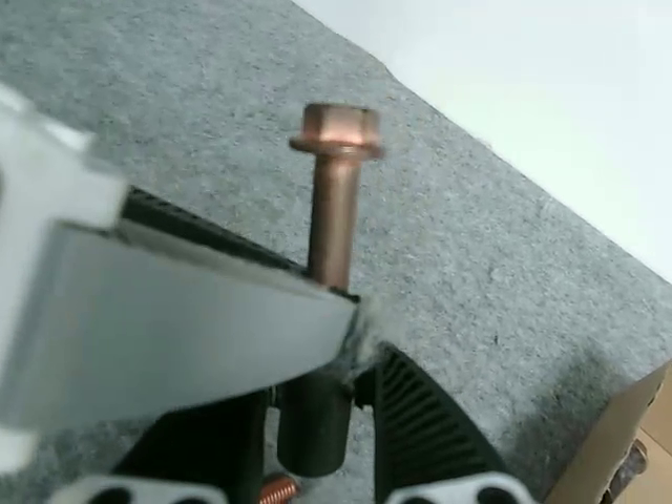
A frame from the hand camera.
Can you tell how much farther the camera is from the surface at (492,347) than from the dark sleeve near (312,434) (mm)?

160mm

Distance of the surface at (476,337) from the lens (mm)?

275mm

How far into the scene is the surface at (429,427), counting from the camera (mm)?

91mm

